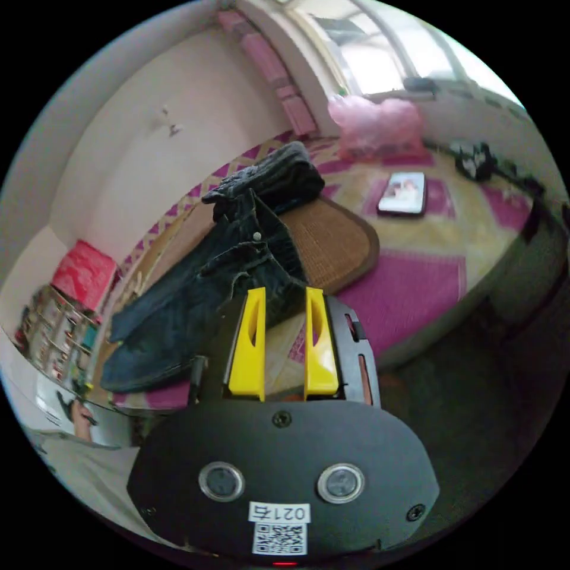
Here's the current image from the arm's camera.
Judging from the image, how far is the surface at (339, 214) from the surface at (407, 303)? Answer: 0.24 m.
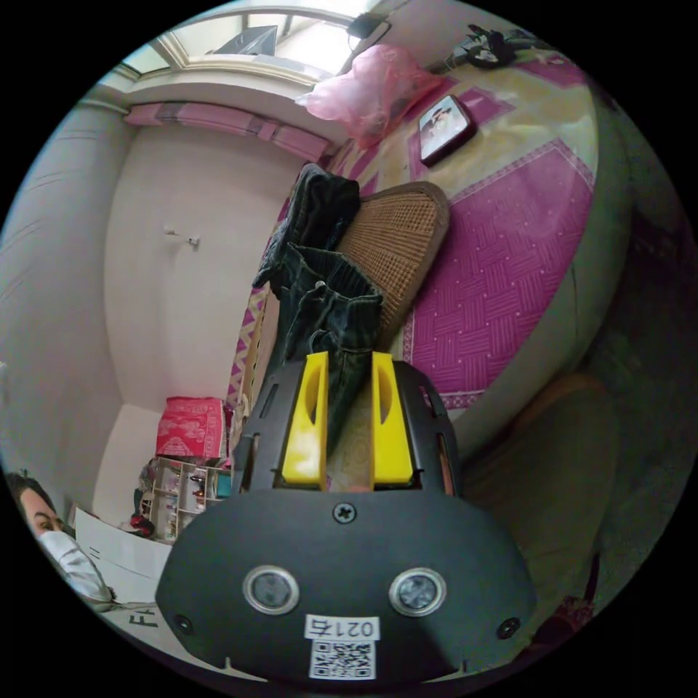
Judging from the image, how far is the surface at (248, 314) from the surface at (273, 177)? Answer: 1.45 m.
